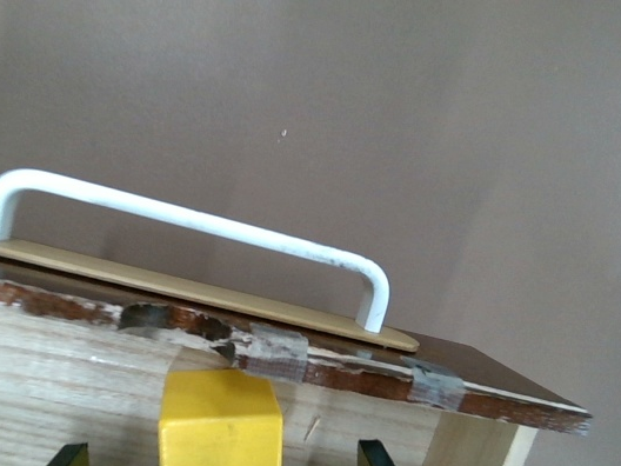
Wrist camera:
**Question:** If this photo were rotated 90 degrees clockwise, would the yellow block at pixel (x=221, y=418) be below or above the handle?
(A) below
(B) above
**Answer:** A

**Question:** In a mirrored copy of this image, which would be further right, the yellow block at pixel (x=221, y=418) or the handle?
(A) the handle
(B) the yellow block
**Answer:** A

